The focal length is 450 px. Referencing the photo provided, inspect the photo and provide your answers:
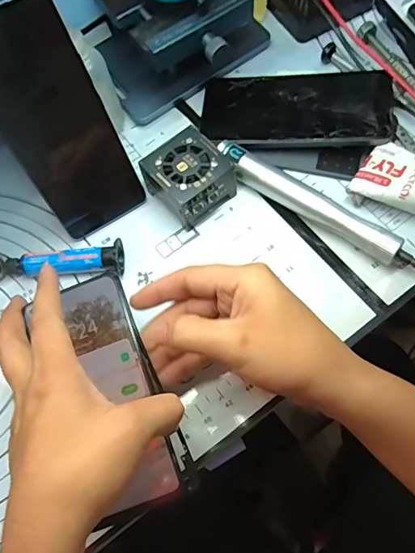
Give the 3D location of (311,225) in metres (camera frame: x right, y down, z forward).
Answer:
(0.088, -0.040, 0.380)

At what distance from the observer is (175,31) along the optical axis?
392 millimetres

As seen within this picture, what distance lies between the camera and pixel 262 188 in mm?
388

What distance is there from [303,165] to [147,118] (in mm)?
151

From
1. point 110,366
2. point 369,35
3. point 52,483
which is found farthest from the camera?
point 369,35

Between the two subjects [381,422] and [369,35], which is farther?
[369,35]

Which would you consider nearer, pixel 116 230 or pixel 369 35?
pixel 116 230

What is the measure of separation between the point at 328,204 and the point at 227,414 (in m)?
0.184

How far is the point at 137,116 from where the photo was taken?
444 mm

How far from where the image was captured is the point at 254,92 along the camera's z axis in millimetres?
429

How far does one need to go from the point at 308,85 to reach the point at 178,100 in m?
0.121

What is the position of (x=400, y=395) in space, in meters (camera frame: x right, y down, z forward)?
(0.117, 0.072, 0.258)

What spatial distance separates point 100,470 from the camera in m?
0.209

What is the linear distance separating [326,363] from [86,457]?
0.139 meters

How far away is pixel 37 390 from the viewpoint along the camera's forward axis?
0.244m

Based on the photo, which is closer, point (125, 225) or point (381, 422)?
point (381, 422)

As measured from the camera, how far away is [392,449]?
0.269 metres

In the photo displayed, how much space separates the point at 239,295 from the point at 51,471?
0.459ft

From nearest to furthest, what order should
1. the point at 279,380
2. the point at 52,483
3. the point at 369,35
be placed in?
the point at 52,483, the point at 279,380, the point at 369,35

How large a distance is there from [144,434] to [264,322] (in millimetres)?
92

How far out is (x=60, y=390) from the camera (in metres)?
0.241

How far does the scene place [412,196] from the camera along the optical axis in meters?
0.354

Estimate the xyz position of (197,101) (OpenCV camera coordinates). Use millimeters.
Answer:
(-7, -157, 442)
